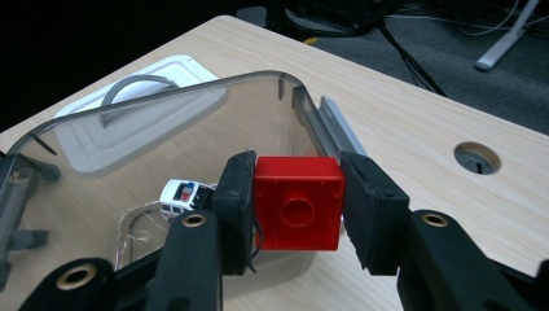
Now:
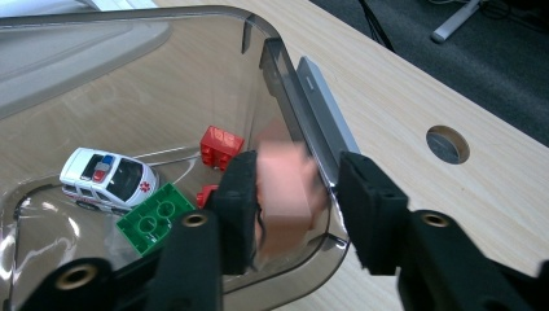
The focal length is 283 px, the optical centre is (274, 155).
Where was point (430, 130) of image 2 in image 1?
[458, 147]
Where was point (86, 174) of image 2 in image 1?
[176, 196]
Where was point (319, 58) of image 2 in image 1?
[347, 99]
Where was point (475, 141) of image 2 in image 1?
[507, 153]
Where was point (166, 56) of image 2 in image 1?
[228, 109]
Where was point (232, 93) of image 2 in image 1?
[275, 130]
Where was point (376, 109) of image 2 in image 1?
[402, 134]
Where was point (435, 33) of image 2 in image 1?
[479, 62]
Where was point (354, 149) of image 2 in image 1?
[362, 154]
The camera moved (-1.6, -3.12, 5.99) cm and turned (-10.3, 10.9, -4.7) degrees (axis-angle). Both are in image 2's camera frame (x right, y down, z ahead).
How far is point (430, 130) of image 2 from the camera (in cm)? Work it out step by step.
Same point in image 1: (458, 147)
Lens distortion: small
Corrected for the turn = (458, 147) rotated by (10.3, -10.9, 4.7) degrees = (393, 110)
Disparity in x = 393 - 430 = -37 px
Pixels from centre = 393 - 274 = 119 px
Depth = (focal length * move right - pixels from centre * move ahead) / disparity = (283 * (-1.6) - 119 * 5.99) / (-37) = (-452.8 - 712.81) / (-37) = -1165.61 / (-37) = 31.5 cm
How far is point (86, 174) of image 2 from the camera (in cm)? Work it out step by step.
Same point in image 1: (176, 196)
Lens distortion: small
Corrected for the turn = (176, 196) rotated by (10.3, -10.9, 4.7) degrees = (110, 135)
Disparity in y = 135 - 174 = -39 px
Pixels from centre = 135 - 155 = -20 px
Depth = (focal length * move down - pixels from centre * move ahead) / disparity = (283 * (-3.12) - (-20) * 5.99) / (-39) = (-882.96 - (-119.8)) / (-39) = -763.16 / (-39) = 19.6 cm
